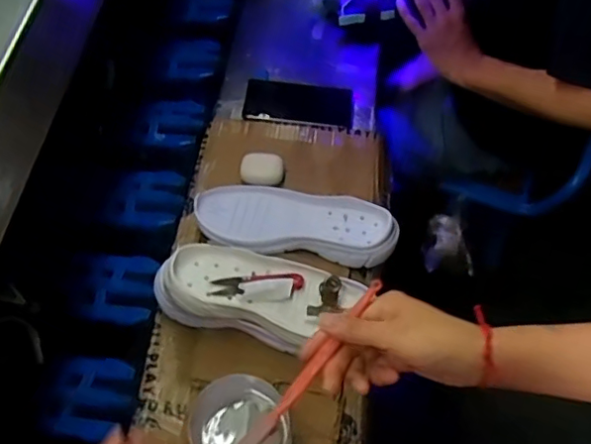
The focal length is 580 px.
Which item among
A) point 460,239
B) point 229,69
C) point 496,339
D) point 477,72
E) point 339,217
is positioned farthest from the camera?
point 460,239

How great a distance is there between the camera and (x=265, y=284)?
2.097 feet

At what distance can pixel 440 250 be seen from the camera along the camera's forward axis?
1092mm

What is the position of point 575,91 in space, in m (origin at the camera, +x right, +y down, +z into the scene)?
(0.331, -0.154, 0.691)

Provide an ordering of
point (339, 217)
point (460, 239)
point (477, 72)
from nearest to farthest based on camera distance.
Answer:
point (339, 217)
point (477, 72)
point (460, 239)

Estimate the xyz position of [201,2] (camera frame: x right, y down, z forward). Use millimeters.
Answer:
(-170, -396, 1054)

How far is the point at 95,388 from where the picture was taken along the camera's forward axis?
2.211 ft

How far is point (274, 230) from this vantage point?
2.364 ft

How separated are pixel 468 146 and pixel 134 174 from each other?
1.913 ft

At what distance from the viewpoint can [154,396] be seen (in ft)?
2.11

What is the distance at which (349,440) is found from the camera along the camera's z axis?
61.8cm

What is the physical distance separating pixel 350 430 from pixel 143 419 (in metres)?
0.22

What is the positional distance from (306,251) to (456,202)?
1.492 ft

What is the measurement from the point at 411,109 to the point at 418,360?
68.2cm

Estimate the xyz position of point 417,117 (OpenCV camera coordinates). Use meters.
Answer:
(0.215, -0.184, 1.030)

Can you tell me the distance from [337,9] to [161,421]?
26.26 inches

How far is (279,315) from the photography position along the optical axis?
62.7cm

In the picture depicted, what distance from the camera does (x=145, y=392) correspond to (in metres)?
0.64

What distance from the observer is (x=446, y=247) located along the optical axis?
3.584 ft

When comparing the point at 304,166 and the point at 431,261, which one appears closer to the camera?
the point at 304,166

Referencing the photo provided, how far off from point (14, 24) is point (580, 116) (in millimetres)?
614

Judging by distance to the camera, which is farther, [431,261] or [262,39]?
[431,261]

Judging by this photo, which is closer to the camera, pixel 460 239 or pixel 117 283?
pixel 117 283
